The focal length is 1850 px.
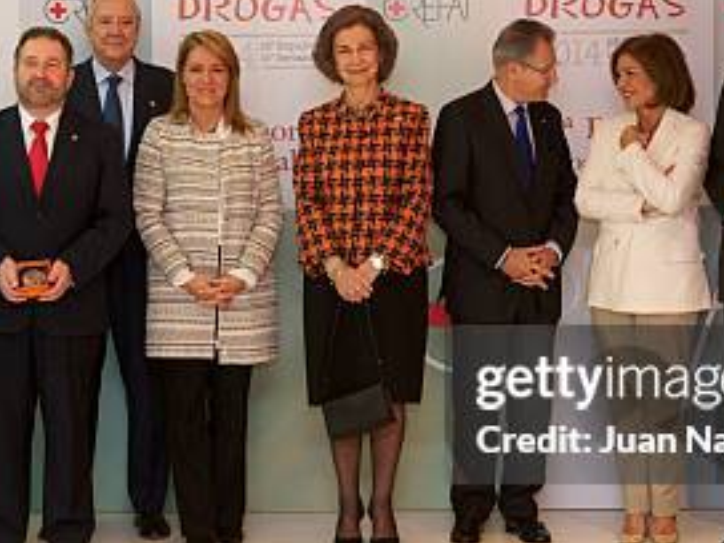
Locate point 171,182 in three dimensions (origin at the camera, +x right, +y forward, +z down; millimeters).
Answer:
(-643, 6243, -301)

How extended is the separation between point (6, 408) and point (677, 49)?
2.60 m

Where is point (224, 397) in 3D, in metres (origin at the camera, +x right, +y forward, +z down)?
(-0.47, 6.37, 0.43)

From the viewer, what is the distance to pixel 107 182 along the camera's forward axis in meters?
6.17

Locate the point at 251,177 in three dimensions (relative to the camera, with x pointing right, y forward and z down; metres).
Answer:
(-0.38, 6.29, -0.32)

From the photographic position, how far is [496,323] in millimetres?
6481

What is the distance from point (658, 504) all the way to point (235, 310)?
1.64 meters

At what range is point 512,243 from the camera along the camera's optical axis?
6.38 metres

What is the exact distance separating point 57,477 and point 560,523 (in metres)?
1.94

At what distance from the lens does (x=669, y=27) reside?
7083mm

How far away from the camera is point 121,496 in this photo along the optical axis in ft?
23.8

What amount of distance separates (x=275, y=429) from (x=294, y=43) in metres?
1.50

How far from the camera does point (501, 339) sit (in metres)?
6.54

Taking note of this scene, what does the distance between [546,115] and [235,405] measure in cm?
148

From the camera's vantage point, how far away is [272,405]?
7262 millimetres

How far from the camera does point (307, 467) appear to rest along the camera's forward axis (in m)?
7.26

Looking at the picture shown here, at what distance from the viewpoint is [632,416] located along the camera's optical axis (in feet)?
21.4

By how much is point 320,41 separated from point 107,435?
1.90 meters
